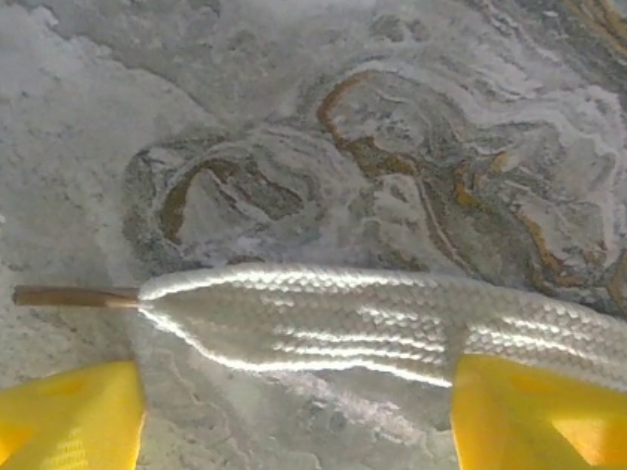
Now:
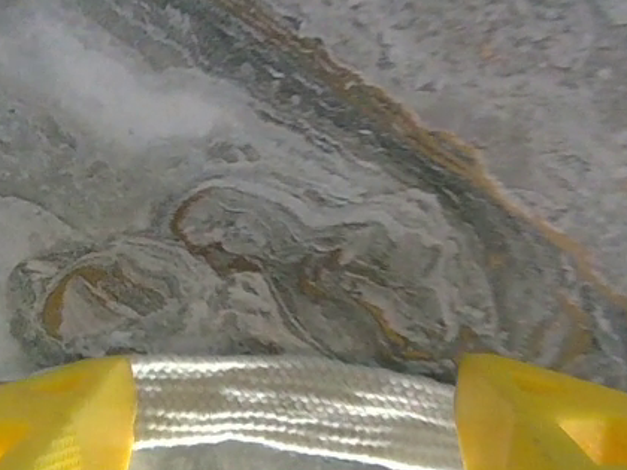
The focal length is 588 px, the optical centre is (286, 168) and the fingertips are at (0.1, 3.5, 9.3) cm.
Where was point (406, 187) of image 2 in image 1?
[587, 83]
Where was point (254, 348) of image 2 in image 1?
[394, 263]
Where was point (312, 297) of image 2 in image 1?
[466, 208]
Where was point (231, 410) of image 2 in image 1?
[366, 332]
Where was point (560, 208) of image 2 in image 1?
out of view
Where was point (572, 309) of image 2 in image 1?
out of view
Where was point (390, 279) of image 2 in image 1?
[553, 192]
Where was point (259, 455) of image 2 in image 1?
[386, 385]
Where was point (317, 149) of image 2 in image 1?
[493, 32]
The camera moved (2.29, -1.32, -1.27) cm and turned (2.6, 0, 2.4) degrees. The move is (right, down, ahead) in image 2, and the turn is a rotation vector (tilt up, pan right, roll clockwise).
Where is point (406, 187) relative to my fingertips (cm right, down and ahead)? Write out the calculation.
Same point in image 1: (587, 83)
Lens distortion: small
Corrected for the turn = (587, 83) rotated by (-2.6, 0, -2.4) degrees = (582, 98)
Shift in x = 582 - 406 = 176 px
Pixels from centre = 582 - 286 = 296 px
Depth = (focal length * move right - pixels from centre * move ahead) / shift = (588 * 2.29 - 296 * (-1.27)) / 176 = (1346.52 - (-375.92)) / 176 = 1722.44 / 176 = 9.8 cm
Right of the camera = (x - centre x) * depth / focal length = (406 - 286) * 9.8 / 588 = 2.0 cm
Down from the camera = (y - centre y) * depth / focal length = (187 - 168) * 9.8 / 588 = 0.3 cm
From the fingertips = (right, down, depth) - fingertips = (2.0, 0.3, 9.8) - (0.1, 3.5, 9.3) = (1.9, -3.2, 0.5) cm
Between the fingers? no
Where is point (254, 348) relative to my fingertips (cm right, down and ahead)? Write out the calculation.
Same point in image 1: (394, 263)
Lens distortion: small
Corrected for the turn = (394, 263) rotated by (-2.6, 0, -2.4) degrees = (399, 286)
Shift in x = 399 - 254 = 145 px
Pixels from centre = 399 - 286 = 113 px
Depth = (focal length * move right - pixels from centre * move ahead) / shift = (588 * 2.29 - 113 * (-1.27)) / 145 = (1346.52 - (-143.51)) / 145 = 1490.03 / 145 = 10.3 cm
Right of the camera = (x - centre x) * depth / focal length = (254 - 286) * 10.3 / 588 = -0.6 cm
Down from the camera = (y - centre y) * depth / focal length = (348 - 168) * 10.3 / 588 = 3.2 cm
From the fingertips = (right, down, depth) - fingertips = (-0.6, 3.2, 10.3) - (0.1, 3.5, 9.3) = (-0.7, -0.3, 1.0) cm
Between the fingers? maybe
